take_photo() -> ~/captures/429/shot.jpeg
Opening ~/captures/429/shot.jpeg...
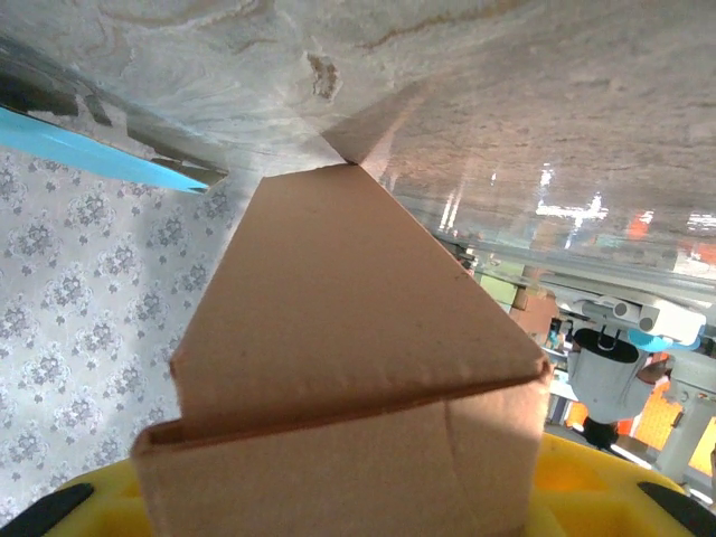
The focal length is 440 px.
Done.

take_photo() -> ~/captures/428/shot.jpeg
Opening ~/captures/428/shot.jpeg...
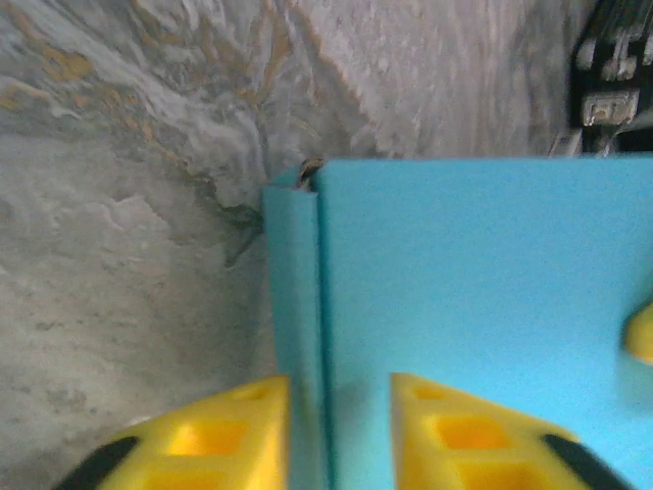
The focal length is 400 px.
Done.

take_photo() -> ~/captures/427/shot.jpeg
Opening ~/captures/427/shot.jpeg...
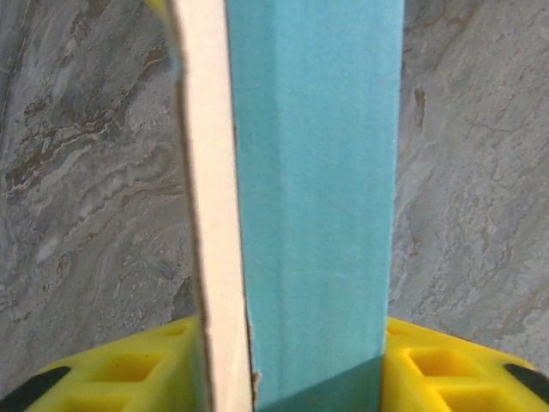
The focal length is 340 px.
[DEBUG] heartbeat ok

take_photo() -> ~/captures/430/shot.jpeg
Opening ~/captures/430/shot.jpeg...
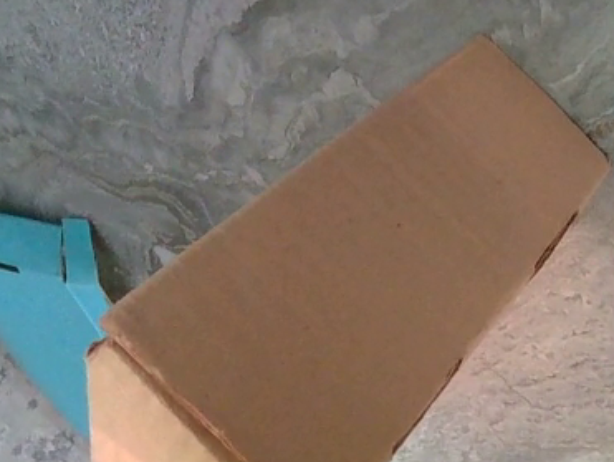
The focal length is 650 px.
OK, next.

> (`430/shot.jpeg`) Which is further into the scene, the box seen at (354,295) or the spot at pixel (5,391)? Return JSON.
{"estimate": "spot at pixel (5,391)"}
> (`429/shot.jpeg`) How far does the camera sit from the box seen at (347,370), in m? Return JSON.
{"estimate_m": 0.051}
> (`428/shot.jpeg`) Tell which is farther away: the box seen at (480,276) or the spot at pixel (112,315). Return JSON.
{"estimate": "box seen at (480,276)"}
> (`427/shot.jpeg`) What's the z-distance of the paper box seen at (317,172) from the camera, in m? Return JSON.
{"estimate_m": 0.055}
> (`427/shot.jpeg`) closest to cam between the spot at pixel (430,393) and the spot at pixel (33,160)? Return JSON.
{"estimate": "spot at pixel (430,393)"}
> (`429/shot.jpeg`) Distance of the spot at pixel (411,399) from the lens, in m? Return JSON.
{"estimate_m": 0.051}
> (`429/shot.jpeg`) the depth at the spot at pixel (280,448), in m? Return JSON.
{"estimate_m": 0.046}
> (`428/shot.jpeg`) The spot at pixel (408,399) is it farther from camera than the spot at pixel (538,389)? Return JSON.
{"estimate": false}
